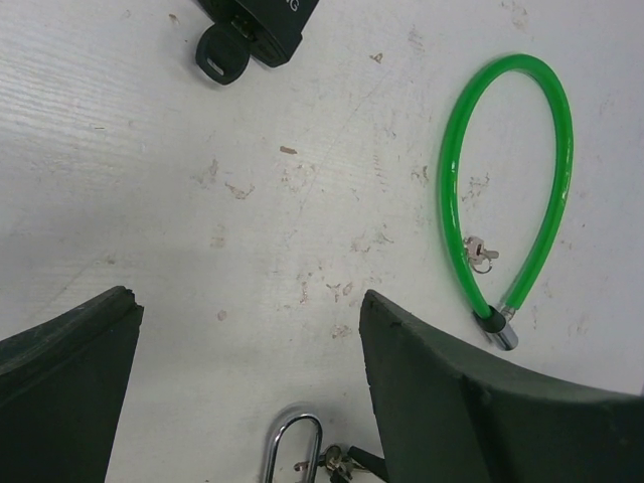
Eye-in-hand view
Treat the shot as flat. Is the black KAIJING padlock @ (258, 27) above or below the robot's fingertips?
above

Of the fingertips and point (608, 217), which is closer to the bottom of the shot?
the fingertips

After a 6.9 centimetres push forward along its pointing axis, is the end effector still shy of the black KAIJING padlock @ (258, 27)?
yes

